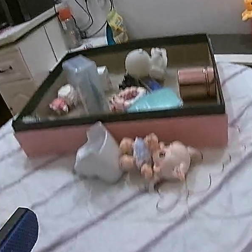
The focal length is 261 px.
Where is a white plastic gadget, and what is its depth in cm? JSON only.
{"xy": [99, 158], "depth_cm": 27.1}
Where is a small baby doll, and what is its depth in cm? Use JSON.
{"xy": [159, 160], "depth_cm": 26.9}
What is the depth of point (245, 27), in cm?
130.2
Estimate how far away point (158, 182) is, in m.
0.280
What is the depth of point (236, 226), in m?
0.220
